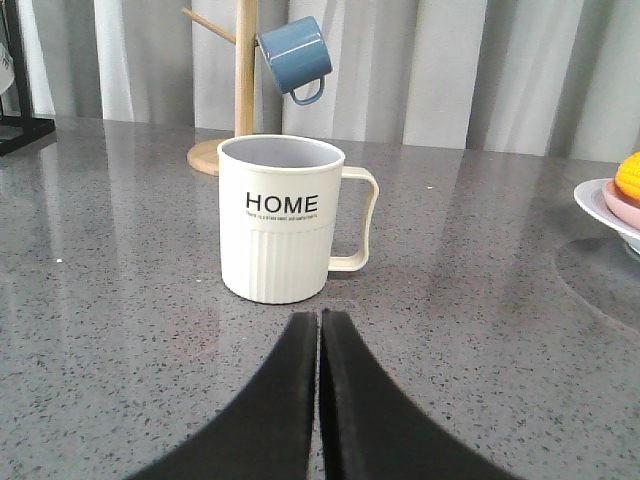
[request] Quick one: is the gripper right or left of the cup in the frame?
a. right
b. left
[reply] a
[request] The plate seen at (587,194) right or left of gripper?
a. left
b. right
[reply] b
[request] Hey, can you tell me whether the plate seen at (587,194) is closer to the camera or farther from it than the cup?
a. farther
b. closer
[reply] a
